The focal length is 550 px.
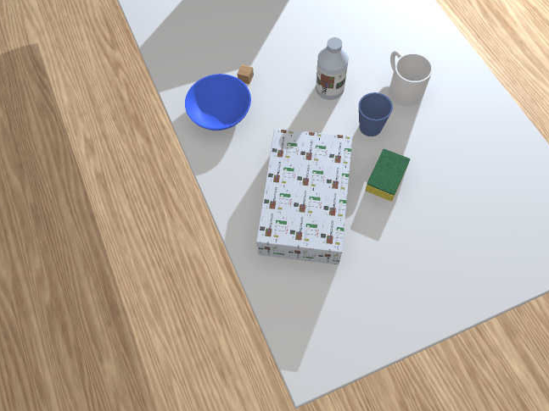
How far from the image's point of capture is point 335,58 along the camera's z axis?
1.131m

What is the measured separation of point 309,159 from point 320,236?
162mm

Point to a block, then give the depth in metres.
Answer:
[245, 74], 1.240 metres

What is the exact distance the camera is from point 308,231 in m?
1.029

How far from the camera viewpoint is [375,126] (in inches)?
45.20

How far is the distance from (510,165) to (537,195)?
0.079 metres

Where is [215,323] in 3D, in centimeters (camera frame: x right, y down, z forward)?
(-20.7, 41.7, 194.3)

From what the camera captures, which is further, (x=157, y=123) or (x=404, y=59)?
(x=157, y=123)

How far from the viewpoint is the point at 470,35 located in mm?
2444

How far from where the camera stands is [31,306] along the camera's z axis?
1985 millimetres

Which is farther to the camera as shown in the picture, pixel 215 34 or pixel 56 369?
pixel 56 369

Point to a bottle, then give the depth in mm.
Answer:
(332, 69), 1144 mm

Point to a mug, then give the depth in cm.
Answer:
(410,71), 122.9 cm

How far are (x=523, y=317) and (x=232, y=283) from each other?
1004 millimetres

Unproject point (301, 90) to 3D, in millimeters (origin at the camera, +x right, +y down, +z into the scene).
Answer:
(61, -260, 1251)

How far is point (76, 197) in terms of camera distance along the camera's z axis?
2.168 metres

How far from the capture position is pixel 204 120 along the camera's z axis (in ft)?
3.991

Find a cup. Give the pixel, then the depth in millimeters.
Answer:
(374,110), 1190 millimeters

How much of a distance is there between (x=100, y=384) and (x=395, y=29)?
1.460m

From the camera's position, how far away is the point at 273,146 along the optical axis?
110.8 centimetres

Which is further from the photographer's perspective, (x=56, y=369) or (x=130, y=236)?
(x=130, y=236)
